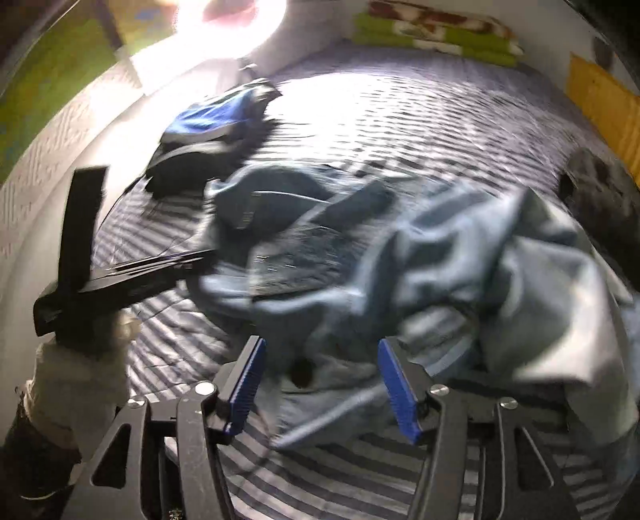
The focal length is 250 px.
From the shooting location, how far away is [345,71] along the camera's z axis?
58.2 cm

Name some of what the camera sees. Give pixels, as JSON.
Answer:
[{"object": "jeans", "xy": [440, 248]}]

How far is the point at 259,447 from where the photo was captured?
0.570ft

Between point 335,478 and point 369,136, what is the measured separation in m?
0.436

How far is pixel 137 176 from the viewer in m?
0.546

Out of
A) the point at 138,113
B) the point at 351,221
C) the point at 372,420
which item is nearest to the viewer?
the point at 372,420

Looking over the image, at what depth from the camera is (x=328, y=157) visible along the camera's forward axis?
13.49 inches

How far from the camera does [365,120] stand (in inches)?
14.88

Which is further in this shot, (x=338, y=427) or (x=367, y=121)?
(x=367, y=121)

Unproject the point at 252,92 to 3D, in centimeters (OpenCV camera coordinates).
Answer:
(-14.2, -37.2, 39.7)

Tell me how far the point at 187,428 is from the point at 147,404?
24 millimetres

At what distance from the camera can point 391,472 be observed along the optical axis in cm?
14.0

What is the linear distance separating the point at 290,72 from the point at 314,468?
1078mm

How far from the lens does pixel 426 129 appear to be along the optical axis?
12.97 inches

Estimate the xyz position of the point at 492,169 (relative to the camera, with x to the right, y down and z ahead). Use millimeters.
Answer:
(236, -144, 259)

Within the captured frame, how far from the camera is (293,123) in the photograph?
43.4 centimetres

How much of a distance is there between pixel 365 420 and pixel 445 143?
372mm

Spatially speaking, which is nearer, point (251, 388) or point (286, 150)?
point (251, 388)
